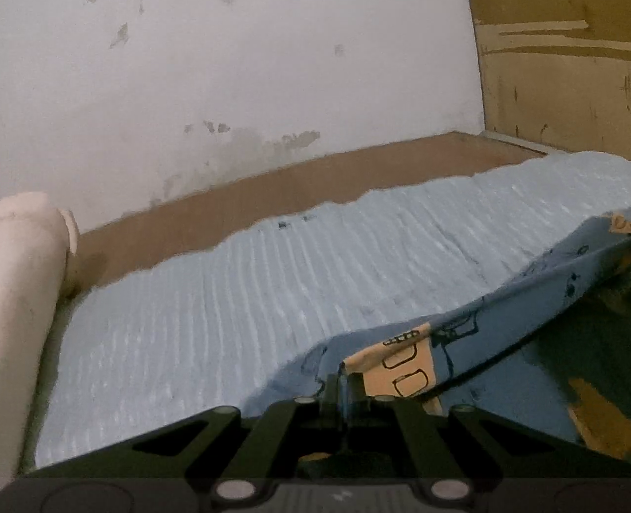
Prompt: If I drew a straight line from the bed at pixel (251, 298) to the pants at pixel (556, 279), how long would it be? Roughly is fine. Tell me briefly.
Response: Approximately 33cm.

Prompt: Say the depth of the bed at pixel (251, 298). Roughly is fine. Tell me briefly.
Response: It's 43cm away.

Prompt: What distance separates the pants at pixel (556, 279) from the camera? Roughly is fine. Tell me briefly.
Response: Maybe 18cm.

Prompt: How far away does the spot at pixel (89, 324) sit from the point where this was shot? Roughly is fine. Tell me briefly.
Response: About 46cm from the camera.

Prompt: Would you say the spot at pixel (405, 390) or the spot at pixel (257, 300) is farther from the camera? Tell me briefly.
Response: The spot at pixel (257, 300) is further away.

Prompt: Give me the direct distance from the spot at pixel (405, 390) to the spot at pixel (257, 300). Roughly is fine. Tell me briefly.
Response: ~28cm

